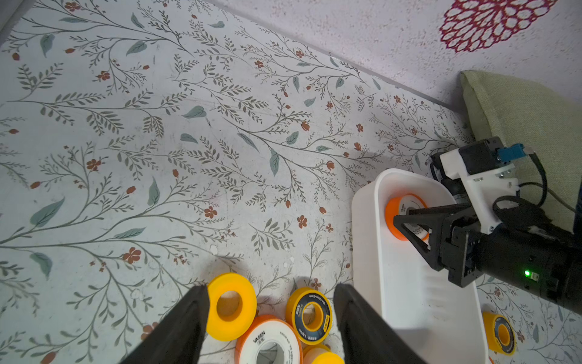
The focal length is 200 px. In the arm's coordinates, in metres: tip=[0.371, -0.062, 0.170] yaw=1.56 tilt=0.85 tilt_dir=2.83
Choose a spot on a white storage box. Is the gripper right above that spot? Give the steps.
White storage box: pixel (431, 310)
Going straight down, the gripper lands at: (235, 271)
Gap right in the image ~ 0.303 m
Gap up in the image ~ -0.060 m
Image right, in the arm's axes = (cos(yaw), sin(yaw)) = (cos(1.56), sin(1.56)) = (0.011, 1.000)
Image up, in the arm's axes = (-sin(yaw), cos(yaw)) = (-1.000, 0.011)
Move = gap right * image right + gap up * image up = 0.303 * (0.011, 1.000) + (-0.060) * (-1.000, 0.011) = (0.063, 0.302) m
New position = tip + move = (0.371, -0.062) + (0.063, 0.302) = (0.434, 0.240) m
Distance to move = sqrt(0.063**2 + 0.302**2) = 0.309 m
Lined up (within 0.02 m)? 0.309 >= 0.02, so no
